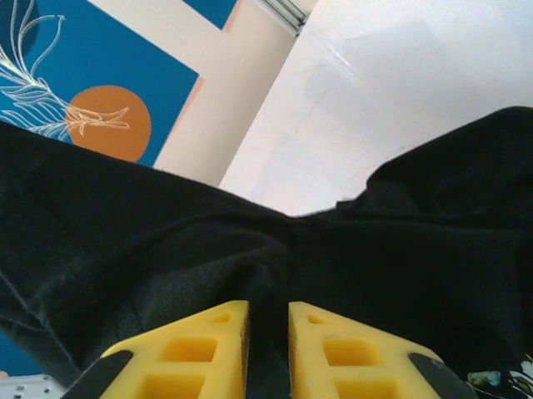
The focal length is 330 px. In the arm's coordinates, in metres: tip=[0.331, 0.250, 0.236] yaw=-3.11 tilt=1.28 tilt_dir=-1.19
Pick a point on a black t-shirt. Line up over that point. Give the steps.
Black t-shirt: pixel (167, 249)
Spot straight below the gripper: (529, 392)
Gap right in the picture ≈ -0.041 m
Gap up in the picture ≈ 0.032 m
Picture right, in the arm's axes = (cos(yaw), sin(yaw)) = (cos(-3.11), sin(-3.11)) = (-1.000, -0.032)
Picture up, in the arm's axes = (-sin(yaw), cos(yaw)) = (0.032, -1.000)
Move = gap right × picture right + gap up × picture up = -0.041 × (-1.000, -0.032) + 0.032 × (0.032, -1.000) = (0.042, -0.031) m
Target = tip + move = (0.331, 0.250) + (0.042, -0.031) = (0.373, 0.219) m
Length of the move = √(0.042² + (-0.031)²) = 0.052 m
Lined up before the move (within 0.02 m)? 0.052 ≥ 0.02, so no
